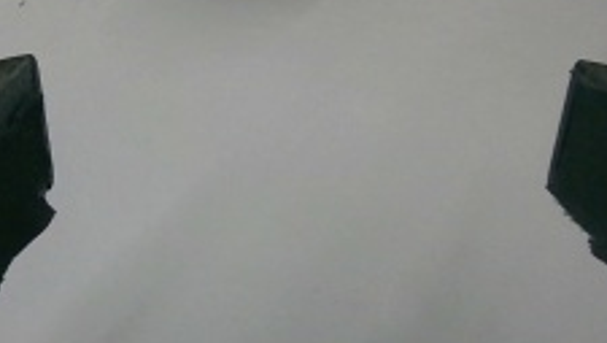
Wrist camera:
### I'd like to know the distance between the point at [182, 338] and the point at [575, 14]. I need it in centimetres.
19.5 centimetres

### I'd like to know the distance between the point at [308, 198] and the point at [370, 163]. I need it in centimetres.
2.4 centimetres

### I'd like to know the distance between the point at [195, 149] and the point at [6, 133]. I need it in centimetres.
12.7 centimetres

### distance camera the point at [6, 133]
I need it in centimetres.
8.0 centimetres

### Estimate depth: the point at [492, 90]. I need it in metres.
0.214 metres

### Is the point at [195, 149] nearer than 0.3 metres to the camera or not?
yep

